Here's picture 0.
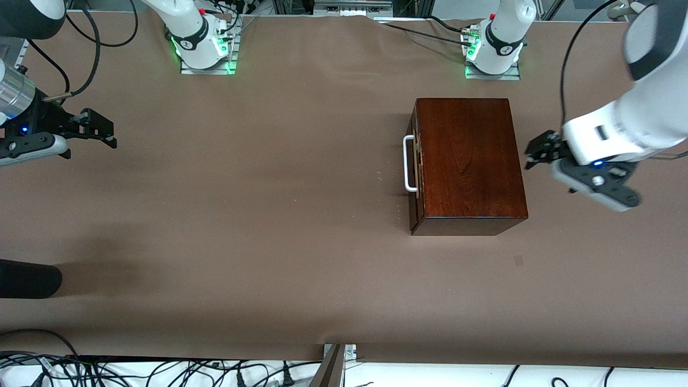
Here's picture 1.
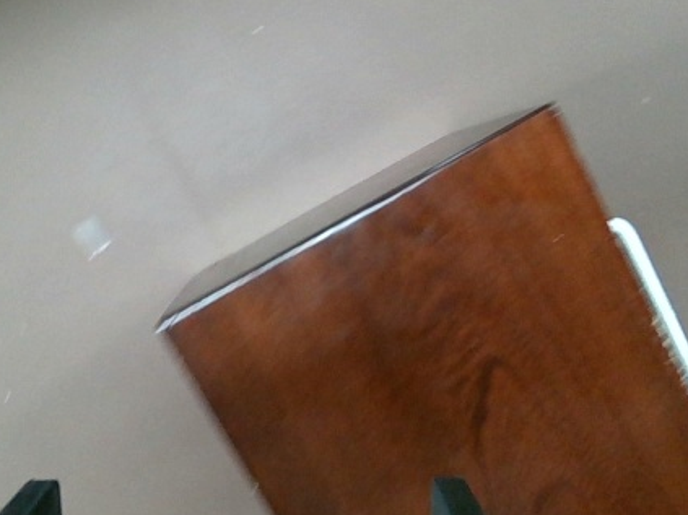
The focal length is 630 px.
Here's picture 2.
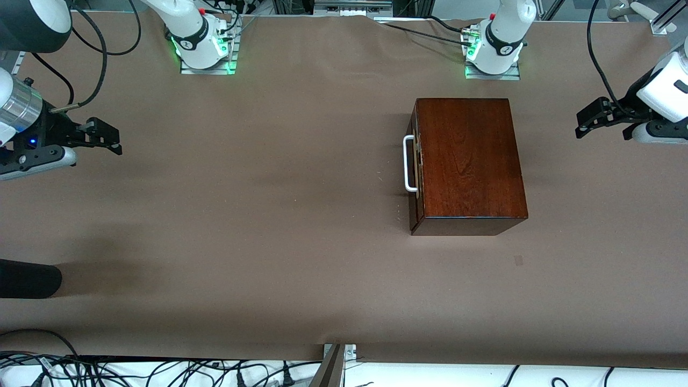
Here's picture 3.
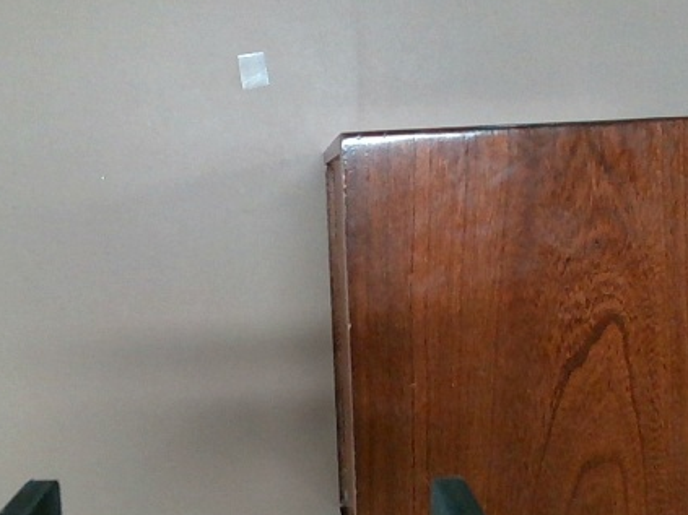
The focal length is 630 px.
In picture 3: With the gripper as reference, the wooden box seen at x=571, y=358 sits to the right.
